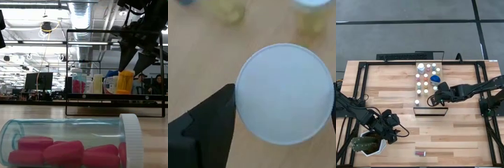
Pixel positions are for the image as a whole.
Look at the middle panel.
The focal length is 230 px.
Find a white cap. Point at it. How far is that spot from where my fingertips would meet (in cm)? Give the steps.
Where the fingertips would meet: at (282, 93), depth ≈ 10.9 cm
White cap: at (243, 102), depth ≈ 10.0 cm
Ahead = object depth − fingertip depth = 10.0 − 10.9 = -0.9 cm
Right of the fingertips ≈ -1.8 cm
Down from the fingertips ≈ 0.2 cm
Straight-line distance = √(ahead² + right² + down²) = √((-0.9)² + (-1.8)² + 0.2²) = 2.0 cm
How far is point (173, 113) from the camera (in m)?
0.185
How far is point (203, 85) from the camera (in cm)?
18.4
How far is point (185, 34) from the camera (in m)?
0.195
